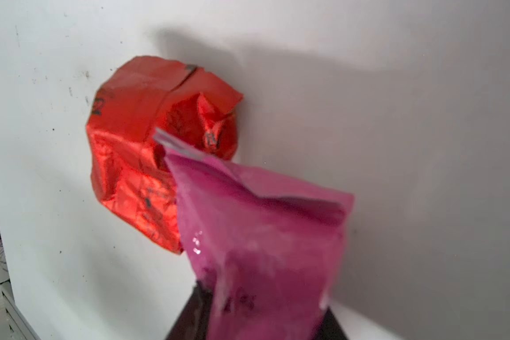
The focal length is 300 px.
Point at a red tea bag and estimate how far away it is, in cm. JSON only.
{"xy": [139, 147], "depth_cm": 9.3}
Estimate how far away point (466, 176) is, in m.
0.069
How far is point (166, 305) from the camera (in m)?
0.156
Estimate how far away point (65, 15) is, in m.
0.161
